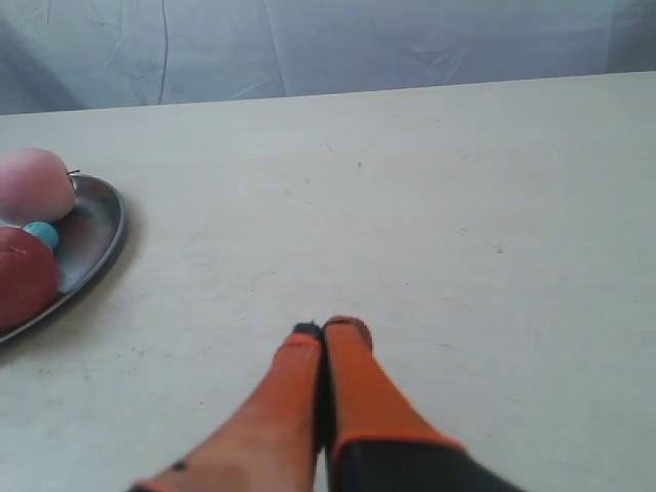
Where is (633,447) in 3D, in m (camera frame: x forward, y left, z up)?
(0.275, -0.166, -0.120)

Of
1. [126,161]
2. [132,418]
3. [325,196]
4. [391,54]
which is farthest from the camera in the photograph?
[391,54]

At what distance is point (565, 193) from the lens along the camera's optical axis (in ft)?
1.483

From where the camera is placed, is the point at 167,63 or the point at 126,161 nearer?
the point at 126,161

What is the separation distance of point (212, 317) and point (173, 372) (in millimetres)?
52

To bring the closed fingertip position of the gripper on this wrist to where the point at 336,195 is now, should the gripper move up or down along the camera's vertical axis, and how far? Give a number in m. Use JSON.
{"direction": "up", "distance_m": 0.062}

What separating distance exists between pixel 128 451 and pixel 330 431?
0.864 ft

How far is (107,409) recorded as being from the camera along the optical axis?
1.115 ft

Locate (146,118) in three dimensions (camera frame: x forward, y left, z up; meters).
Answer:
(0.709, 0.252, 0.150)

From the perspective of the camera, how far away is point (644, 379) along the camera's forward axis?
0.998ft

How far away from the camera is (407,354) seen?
34.1 cm

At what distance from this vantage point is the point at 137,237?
48.8 cm

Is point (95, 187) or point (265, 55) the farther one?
point (265, 55)

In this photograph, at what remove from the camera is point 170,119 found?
27.33 inches

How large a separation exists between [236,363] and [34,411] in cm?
13.9

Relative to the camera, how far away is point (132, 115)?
725 mm

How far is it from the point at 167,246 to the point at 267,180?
0.415ft

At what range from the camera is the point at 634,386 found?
0.302m

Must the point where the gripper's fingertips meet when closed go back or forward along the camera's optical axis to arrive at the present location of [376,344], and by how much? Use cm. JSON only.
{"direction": "forward", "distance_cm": 23.0}

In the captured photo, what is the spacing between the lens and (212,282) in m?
0.424

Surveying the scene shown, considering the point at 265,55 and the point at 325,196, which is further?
the point at 265,55

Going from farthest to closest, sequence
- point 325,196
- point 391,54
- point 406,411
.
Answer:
point 391,54 → point 325,196 → point 406,411

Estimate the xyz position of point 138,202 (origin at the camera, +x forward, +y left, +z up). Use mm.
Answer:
(538, 199, 24)

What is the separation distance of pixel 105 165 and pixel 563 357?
0.533 meters

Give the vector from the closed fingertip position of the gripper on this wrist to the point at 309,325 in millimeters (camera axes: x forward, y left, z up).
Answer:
(248, 12, -41)

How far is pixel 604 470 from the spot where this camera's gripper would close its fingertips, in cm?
22.9
